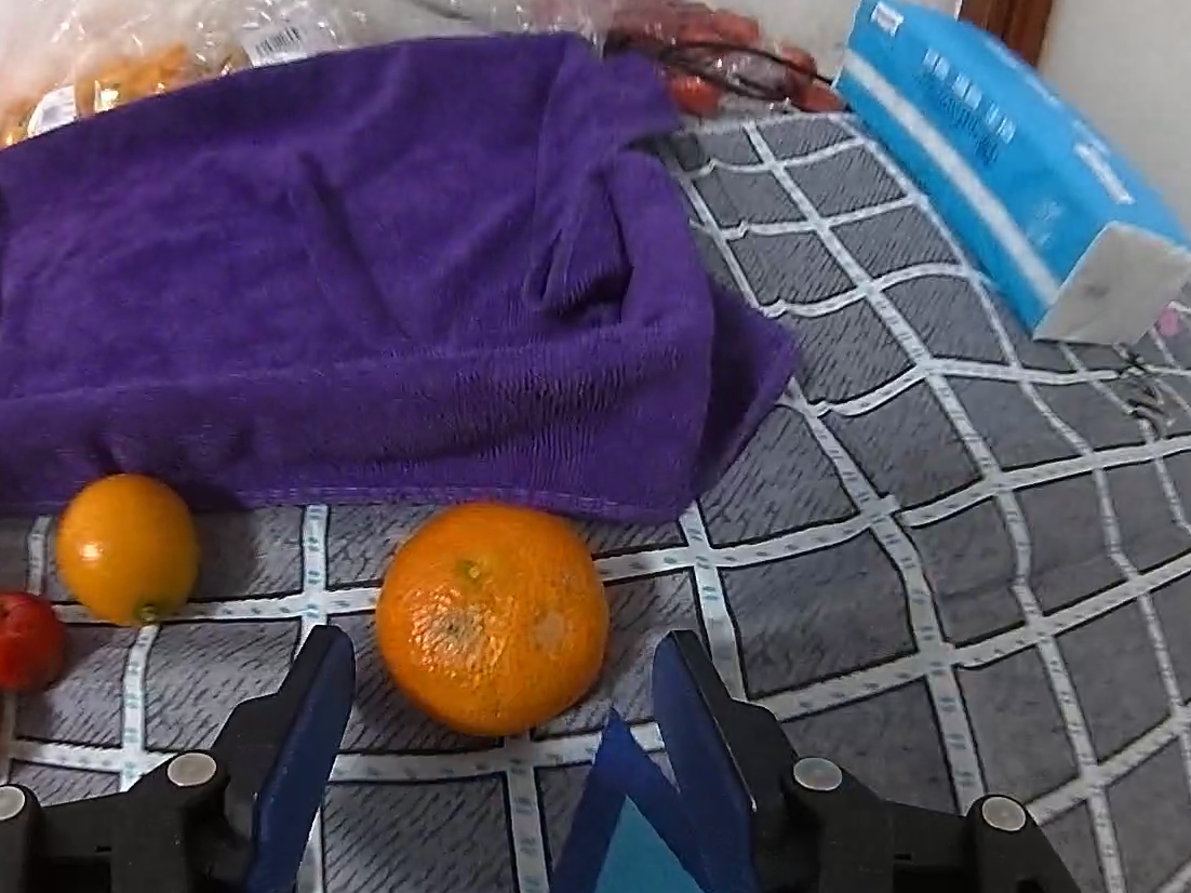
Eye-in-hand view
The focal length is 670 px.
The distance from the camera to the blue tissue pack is 0.150 metres.
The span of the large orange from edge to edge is 0.040 metres.
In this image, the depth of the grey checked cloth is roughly 0.119 metres.
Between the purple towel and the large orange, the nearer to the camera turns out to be the large orange.
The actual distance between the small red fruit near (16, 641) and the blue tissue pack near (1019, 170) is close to 0.310 metres.
